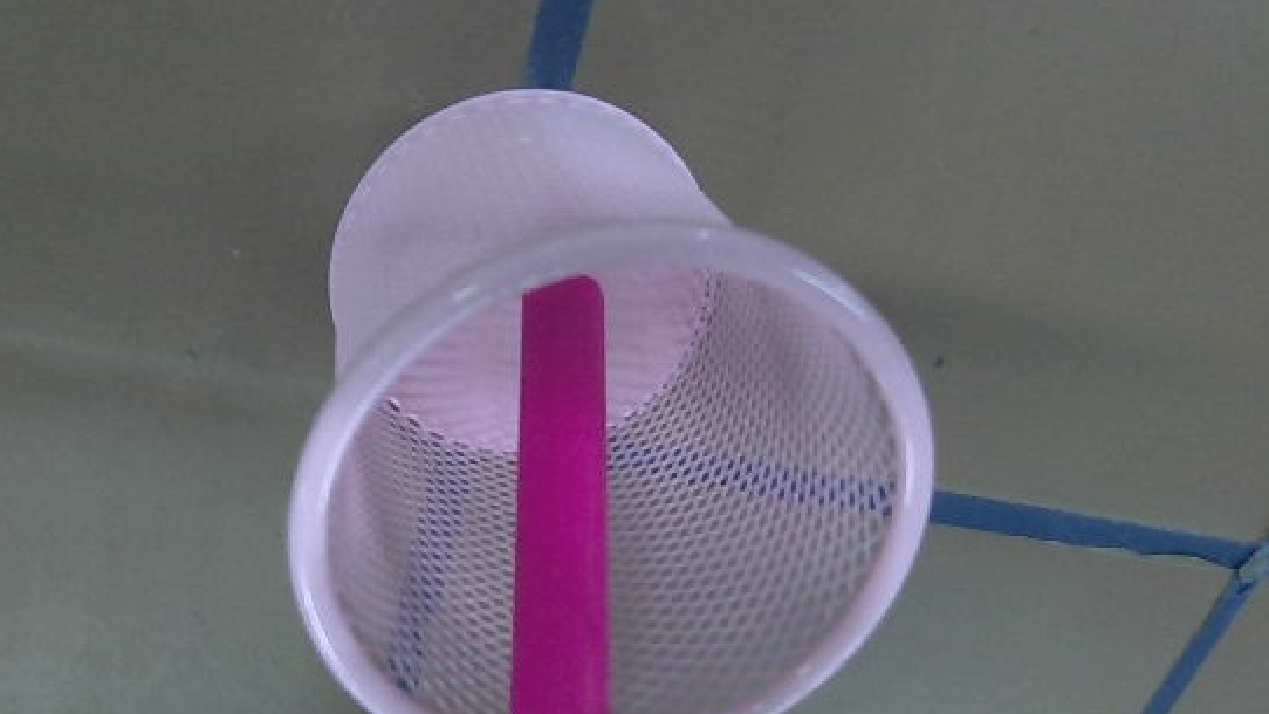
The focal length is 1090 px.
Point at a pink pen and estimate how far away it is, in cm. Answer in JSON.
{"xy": [558, 595], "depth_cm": 16.8}
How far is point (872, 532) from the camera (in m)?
0.167
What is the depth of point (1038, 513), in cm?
29.4
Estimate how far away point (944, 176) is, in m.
0.239
